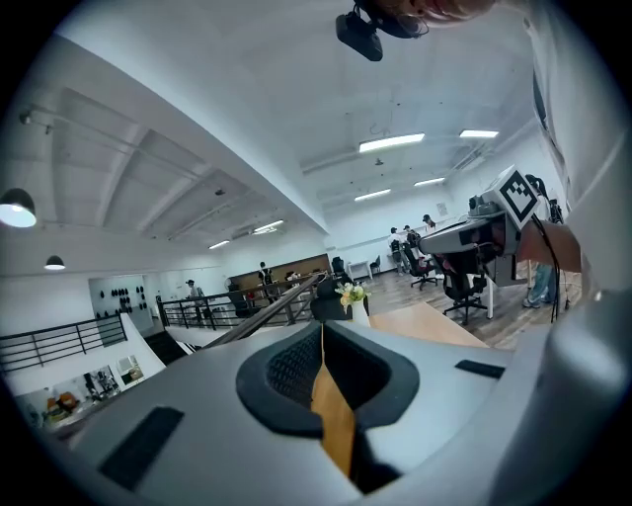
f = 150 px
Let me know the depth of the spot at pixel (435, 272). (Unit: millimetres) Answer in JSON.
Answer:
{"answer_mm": 3348}
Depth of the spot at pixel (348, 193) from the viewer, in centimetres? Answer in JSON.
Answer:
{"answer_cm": 502.6}
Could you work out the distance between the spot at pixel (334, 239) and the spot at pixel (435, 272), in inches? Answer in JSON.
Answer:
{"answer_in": 134.9}
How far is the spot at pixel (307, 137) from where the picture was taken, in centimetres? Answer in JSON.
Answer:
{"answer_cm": 253.3}
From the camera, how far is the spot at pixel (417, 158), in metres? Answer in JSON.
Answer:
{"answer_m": 3.650}
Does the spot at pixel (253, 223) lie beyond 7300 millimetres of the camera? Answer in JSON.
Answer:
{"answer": false}
